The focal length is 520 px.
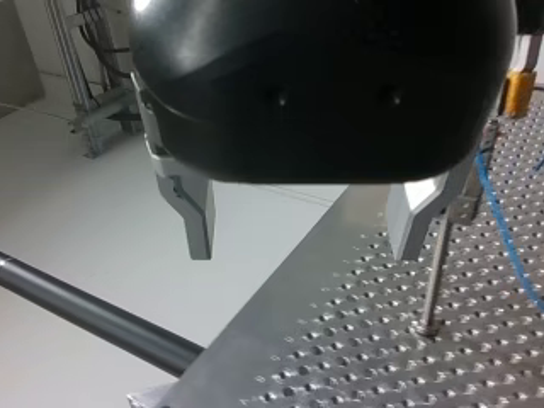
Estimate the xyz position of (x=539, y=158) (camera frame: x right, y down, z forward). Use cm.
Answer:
(29.4, -4.9, 57.8)

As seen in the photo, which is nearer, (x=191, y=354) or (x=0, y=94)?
(x=191, y=354)

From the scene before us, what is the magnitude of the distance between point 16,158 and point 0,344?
1009 mm

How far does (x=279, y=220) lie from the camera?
1.668 metres

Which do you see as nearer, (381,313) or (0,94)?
(381,313)

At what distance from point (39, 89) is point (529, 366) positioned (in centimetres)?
262.2

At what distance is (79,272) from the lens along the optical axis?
152.1 cm

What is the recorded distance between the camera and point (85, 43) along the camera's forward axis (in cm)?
196.2

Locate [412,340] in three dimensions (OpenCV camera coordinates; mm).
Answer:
(102, 100, 377)

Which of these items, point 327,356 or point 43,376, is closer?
point 327,356

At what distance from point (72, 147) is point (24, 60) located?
1.961 feet

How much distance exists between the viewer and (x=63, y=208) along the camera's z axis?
1.798 metres

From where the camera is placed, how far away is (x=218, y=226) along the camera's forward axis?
165.4cm

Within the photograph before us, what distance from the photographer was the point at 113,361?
127.6 cm

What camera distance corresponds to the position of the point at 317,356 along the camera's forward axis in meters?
0.369

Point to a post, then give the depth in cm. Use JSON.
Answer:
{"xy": [434, 276], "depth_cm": 35.4}

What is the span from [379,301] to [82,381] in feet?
3.430

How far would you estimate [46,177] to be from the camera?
77.79 inches
